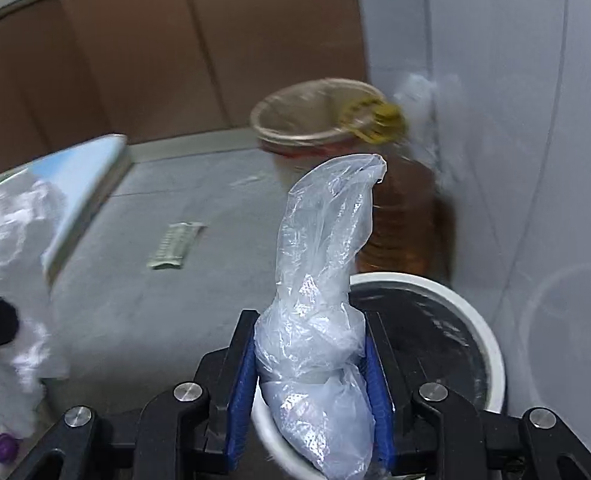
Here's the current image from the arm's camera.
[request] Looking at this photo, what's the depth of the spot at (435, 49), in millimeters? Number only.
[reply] 623
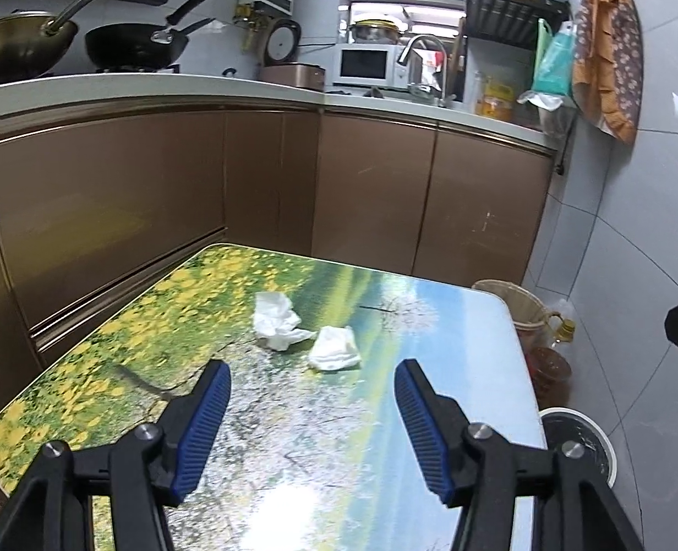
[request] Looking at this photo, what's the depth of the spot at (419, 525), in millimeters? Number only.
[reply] 217
